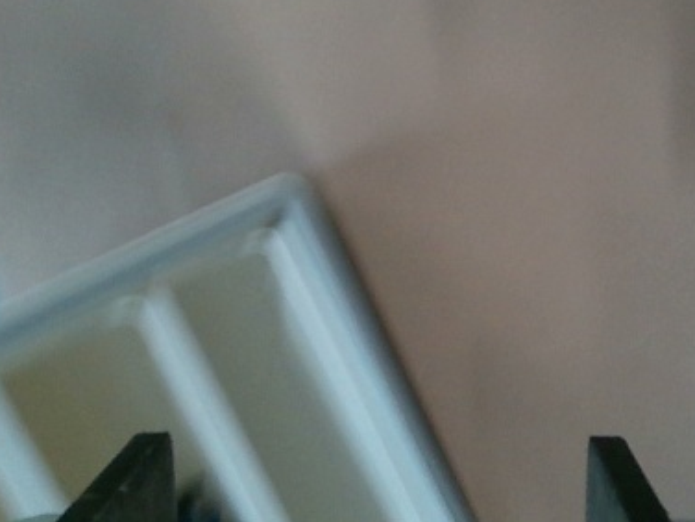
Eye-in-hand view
the point at x=681, y=87 distance from viewpoint:
0.207m
direct distance the point at x=383, y=485–the point at x=492, y=254:
0.134m
the point at x=636, y=493 vs the point at x=383, y=485 farther:
The point at x=383, y=485
nearer the camera, the point at x=379, y=8 or the point at x=383, y=300:
The point at x=379, y=8
closer to viewer the point at x=492, y=254 vs the point at x=104, y=521:
The point at x=104, y=521
the point at x=383, y=300 to the point at x=104, y=521 straight line:
0.223m
the point at x=681, y=87–the point at x=636, y=493 distance:
0.136m
